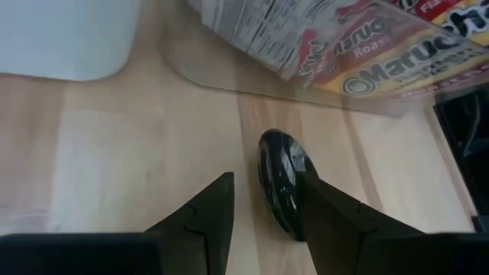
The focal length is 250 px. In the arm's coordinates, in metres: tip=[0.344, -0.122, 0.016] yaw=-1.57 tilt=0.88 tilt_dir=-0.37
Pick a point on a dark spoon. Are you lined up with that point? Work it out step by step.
Dark spoon: pixel (279, 183)
Where the gripper would land, going straight down: (258, 188)
Error right in the image ≈ 0.008 m
Error up in the image ≈ 0.001 m
Image right, in the arm's axes = (cos(yaw), sin(yaw)) = (cos(-1.57), sin(-1.57)) = (0.001, -1.000)
Image up, in the arm's axes = (-sin(yaw), cos(yaw)) = (1.000, 0.001)
Move = error right × image right + error up × image up = 0.008 × (0.001, -1.000) + 0.001 × (1.000, 0.001) = (0.001, -0.008) m
New position = tip + move = (0.344, -0.122) + (0.001, -0.008) = (0.345, -0.130) m
Distance to move = √(0.001² + (-0.008)²) = 0.008 m
Lined up (within 0.02 m)? 0.008 < 0.02, so yes
